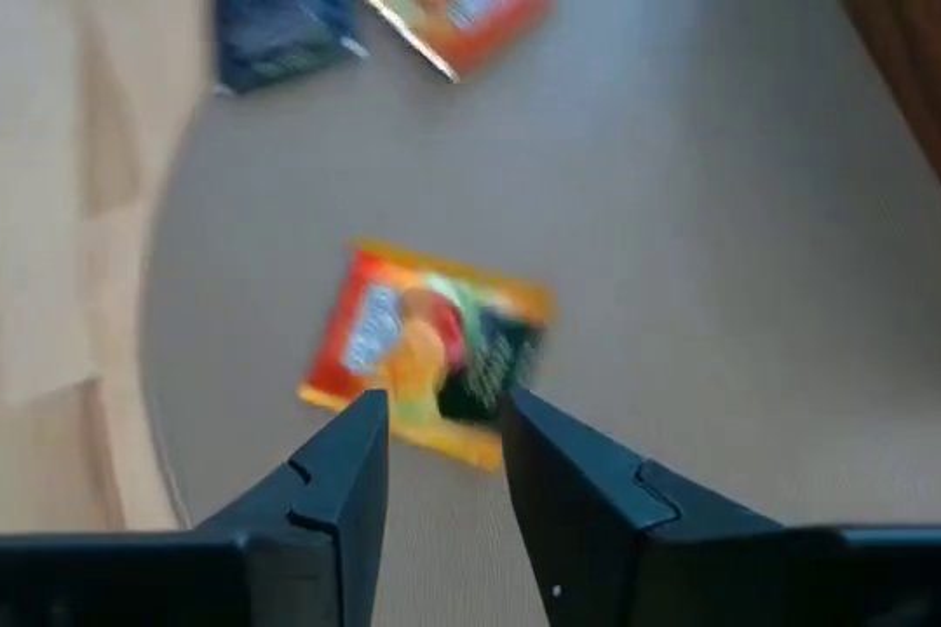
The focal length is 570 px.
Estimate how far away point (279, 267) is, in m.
0.226
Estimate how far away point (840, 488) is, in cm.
17.4
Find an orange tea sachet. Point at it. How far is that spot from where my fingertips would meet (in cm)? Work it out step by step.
Where the fingertips would meet: at (455, 412), depth ≈ 10.9 cm
Orange tea sachet: at (431, 352), depth ≈ 20.1 cm
Ahead = object depth - fingertip depth = 20.1 - 10.9 = 9.2 cm
Right of the fingertips ≈ 0.0 cm
Down from the fingertips ≈ -0.5 cm
Distance = √(ahead² + right² + down²) = √(9.2² + 0.0² + (-0.5)²) = 9.2 cm
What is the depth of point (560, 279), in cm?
20.3
